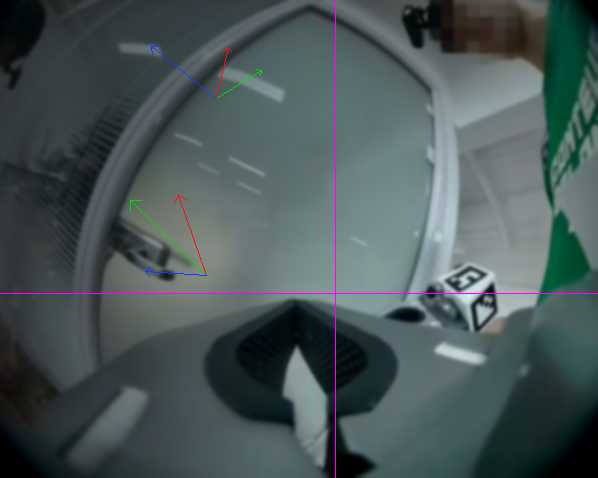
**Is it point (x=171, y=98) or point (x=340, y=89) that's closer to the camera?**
point (x=171, y=98)

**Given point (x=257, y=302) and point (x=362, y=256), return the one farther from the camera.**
point (x=362, y=256)

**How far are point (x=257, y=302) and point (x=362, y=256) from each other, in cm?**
29.3

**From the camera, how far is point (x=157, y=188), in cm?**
26.7

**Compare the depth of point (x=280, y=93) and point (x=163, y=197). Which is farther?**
point (x=280, y=93)

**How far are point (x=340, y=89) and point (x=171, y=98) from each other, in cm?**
49.2

